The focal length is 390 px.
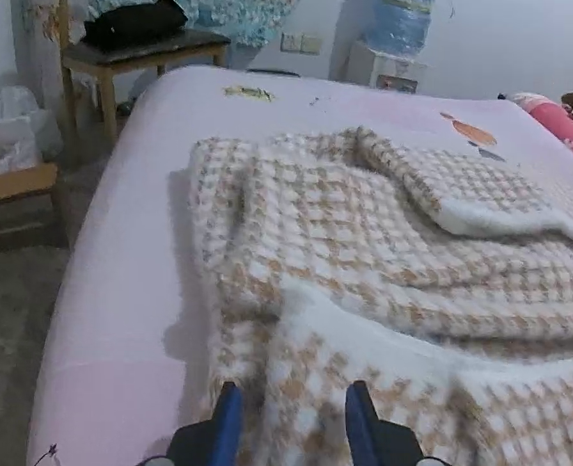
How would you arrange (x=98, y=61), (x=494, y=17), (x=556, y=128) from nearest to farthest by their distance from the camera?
(x=556, y=128) < (x=98, y=61) < (x=494, y=17)

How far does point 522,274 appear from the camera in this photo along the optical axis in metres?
0.194

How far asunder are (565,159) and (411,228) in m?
0.396

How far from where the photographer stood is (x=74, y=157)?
1.209m

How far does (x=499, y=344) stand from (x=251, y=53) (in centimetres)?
163.8

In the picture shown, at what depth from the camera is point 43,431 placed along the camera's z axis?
0.408ft

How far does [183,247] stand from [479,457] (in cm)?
18.1

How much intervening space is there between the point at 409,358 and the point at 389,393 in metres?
0.018

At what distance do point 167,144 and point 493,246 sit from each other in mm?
256

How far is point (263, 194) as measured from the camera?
19.6 centimetres

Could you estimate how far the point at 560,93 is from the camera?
1.816 metres

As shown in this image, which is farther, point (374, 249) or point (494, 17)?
point (494, 17)

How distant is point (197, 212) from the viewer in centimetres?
21.1

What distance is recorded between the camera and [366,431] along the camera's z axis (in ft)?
0.283

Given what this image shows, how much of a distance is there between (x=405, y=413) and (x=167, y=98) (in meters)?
0.387

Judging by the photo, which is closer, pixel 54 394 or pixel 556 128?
pixel 54 394

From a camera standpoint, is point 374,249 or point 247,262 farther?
point 374,249

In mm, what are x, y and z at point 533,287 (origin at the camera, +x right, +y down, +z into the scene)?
(139, 25, 189)

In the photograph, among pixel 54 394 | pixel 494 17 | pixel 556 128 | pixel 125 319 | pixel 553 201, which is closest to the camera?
pixel 54 394

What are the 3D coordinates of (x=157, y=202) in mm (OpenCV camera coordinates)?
(-84, -22, 248)

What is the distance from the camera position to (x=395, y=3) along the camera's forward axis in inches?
52.67

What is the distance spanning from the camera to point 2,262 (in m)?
0.795

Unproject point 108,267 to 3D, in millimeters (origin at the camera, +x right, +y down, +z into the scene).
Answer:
(-97, 16, 199)
